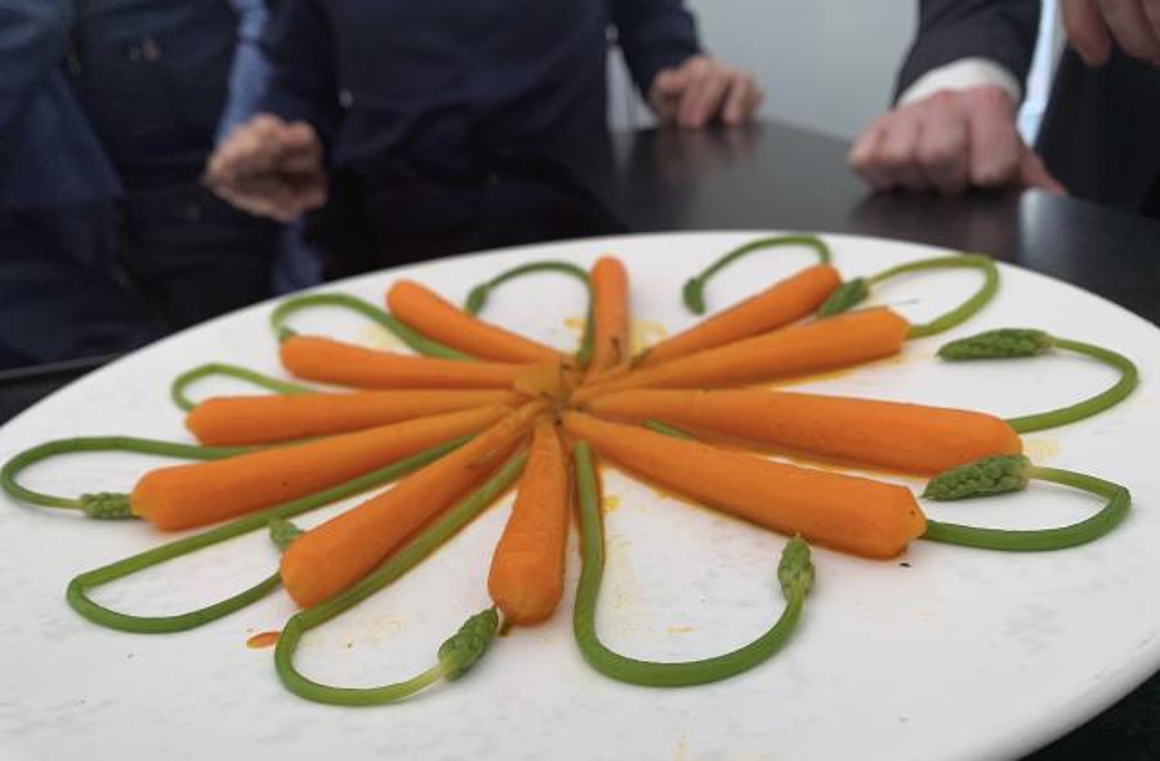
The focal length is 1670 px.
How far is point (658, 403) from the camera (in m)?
0.378
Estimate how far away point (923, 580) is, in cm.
31.8
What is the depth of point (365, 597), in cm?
33.7
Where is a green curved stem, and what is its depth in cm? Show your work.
Position in the image: (214, 539)
Opposite edges: (87, 618), (464, 441)
Size in the image = sqrt((464 - 87)^2 + (618 - 441)^2) = 416 px
Real size ≈ 8.6 cm
Distance = focal length * real size / size in the image = 1670 * 8.6 / 416 = 34.5 cm
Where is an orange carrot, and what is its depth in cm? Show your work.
Position in the image: (827, 424)
Opposite edges: (591, 403), (1019, 446)
Size in the image = sqrt((1019 - 591)^2 + (446 - 403)^2) = 430 px
Real size ≈ 9.2 cm
Distance = focal length * real size / size in the image = 1670 * 9.2 / 430 = 35.7 cm
